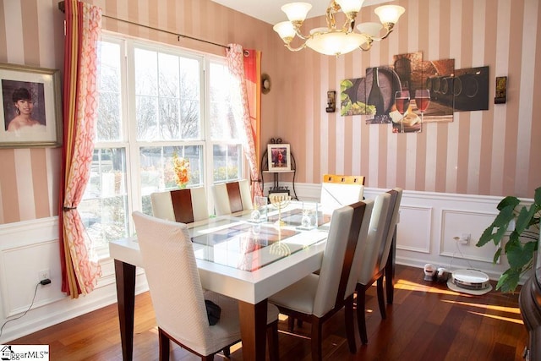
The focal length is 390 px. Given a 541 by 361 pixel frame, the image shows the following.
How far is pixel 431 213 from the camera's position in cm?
412

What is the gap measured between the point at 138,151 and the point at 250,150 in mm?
1383

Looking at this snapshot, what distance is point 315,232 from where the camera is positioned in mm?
2609

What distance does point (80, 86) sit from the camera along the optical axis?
2906 millimetres

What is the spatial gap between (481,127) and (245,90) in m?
2.43

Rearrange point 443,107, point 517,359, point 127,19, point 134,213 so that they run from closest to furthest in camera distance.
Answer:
point 134,213 → point 517,359 → point 127,19 → point 443,107

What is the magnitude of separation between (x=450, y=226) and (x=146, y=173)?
3060mm

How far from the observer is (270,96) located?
196 inches

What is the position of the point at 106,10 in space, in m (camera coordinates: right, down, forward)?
(-1.32, -1.36, 3.16)

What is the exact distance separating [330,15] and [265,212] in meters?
1.48

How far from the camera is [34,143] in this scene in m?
2.78

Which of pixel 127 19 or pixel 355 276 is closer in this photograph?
pixel 355 276

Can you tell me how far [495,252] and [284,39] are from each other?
288 centimetres

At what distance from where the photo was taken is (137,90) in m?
3.52

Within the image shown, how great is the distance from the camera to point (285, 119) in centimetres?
509

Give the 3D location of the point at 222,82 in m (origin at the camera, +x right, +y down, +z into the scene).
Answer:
(-0.53, -1.09, 4.37)

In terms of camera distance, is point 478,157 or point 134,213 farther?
point 478,157

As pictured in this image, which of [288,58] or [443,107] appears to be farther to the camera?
[288,58]

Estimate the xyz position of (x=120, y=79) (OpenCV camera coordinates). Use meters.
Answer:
(-1.29, -0.86, 3.38)

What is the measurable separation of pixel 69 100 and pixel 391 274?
2833mm

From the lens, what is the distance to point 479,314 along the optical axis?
3.09 m

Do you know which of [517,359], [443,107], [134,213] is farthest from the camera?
[443,107]

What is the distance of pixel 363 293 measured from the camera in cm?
265
